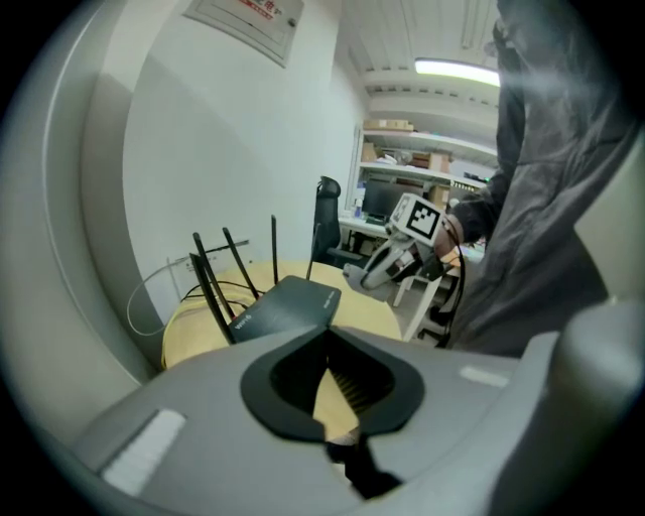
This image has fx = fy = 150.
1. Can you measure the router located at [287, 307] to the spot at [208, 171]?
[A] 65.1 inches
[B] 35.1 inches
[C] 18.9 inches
[C] 18.9 inches
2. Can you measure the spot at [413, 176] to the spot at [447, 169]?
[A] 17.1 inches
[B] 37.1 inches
[A] 17.1 inches
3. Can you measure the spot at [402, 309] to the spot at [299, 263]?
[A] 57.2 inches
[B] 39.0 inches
[A] 57.2 inches
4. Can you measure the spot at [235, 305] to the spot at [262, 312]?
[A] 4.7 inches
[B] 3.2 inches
[A] 4.7 inches
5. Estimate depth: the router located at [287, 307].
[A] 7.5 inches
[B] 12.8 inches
[B] 12.8 inches
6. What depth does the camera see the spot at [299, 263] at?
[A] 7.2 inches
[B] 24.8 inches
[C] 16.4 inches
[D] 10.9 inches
[B] 24.8 inches
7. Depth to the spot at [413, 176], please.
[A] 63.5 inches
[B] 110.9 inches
[A] 63.5 inches
